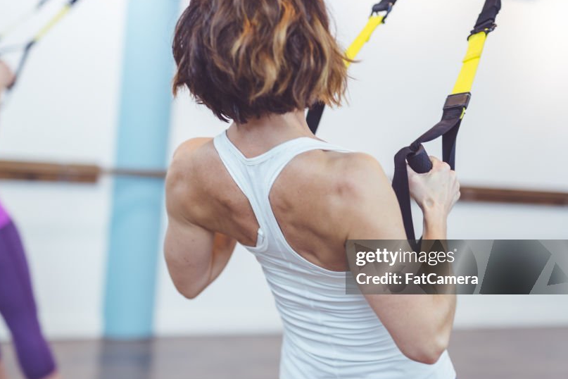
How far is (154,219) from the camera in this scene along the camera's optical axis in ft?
9.97

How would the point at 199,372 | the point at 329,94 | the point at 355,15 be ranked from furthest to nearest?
the point at 355,15
the point at 199,372
the point at 329,94

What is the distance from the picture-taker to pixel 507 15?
3.61 metres

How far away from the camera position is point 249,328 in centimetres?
340

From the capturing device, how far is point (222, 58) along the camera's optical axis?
74 centimetres

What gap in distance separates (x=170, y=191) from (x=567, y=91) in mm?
3579

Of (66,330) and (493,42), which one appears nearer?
(66,330)

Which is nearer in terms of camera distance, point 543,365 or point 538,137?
point 543,365

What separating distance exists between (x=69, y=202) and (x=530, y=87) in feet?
8.98

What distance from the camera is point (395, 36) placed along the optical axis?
3431 millimetres

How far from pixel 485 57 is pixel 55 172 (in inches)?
98.0

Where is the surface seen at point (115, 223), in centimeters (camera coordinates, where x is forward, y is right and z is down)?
(303, -83, 17)

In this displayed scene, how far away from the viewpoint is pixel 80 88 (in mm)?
2972

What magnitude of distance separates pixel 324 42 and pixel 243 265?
8.92 ft

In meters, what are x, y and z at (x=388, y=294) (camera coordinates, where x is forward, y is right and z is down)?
(0.74, 0.12, 0.13)

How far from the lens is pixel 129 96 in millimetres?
2935

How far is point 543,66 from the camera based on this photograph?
3750 millimetres

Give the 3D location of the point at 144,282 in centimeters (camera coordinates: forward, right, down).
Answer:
(307, -70, 46)

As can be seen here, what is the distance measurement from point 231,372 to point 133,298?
0.65 metres

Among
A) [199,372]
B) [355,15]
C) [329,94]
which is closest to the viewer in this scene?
[329,94]

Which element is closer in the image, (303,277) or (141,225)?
(303,277)

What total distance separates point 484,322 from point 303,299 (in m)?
3.28

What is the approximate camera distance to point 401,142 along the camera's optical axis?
139 inches
